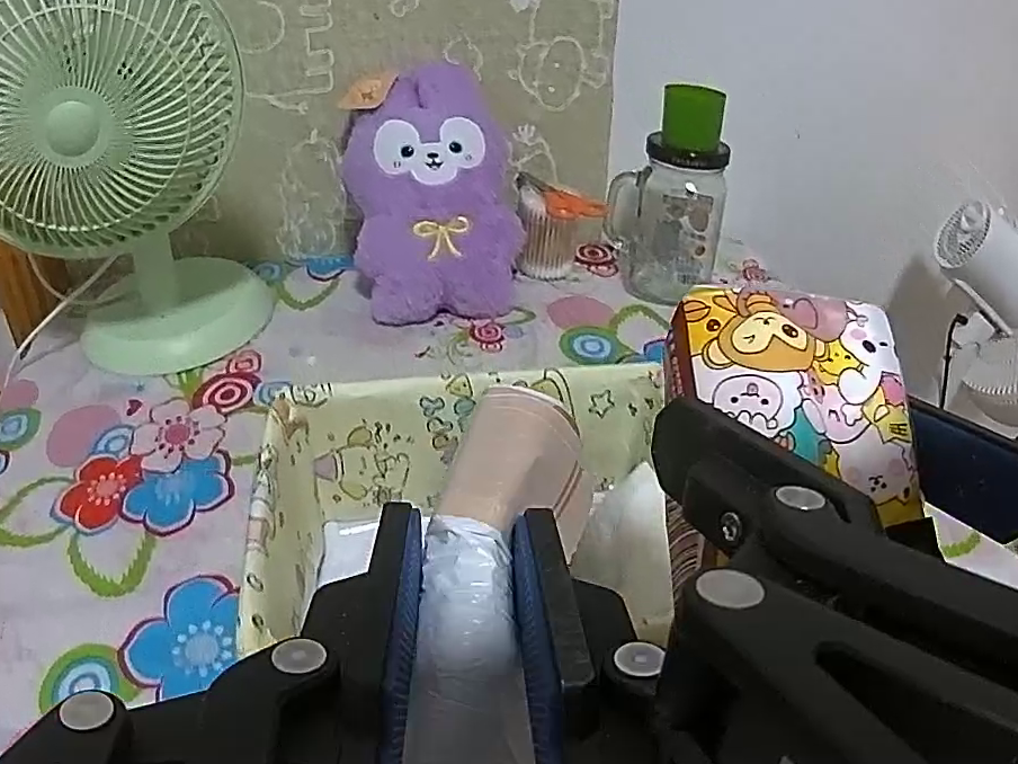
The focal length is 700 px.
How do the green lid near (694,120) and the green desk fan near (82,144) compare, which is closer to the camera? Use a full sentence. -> Of the green lid near (694,120) and the green desk fan near (82,144), the lower depth value goes to the green desk fan.
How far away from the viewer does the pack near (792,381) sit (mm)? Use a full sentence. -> The pack near (792,381) lies at roughly 123 mm from the camera.
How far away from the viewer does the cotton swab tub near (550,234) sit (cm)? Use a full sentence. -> From the viewpoint of this photo, the cotton swab tub near (550,234) is 60.7 cm away.
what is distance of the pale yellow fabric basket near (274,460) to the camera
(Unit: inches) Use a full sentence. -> The pale yellow fabric basket near (274,460) is at a depth of 11.3 in.
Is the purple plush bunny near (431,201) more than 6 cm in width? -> yes
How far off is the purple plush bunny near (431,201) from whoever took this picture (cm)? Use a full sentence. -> The estimated depth of the purple plush bunny near (431,201) from the camera is 53.7 cm.
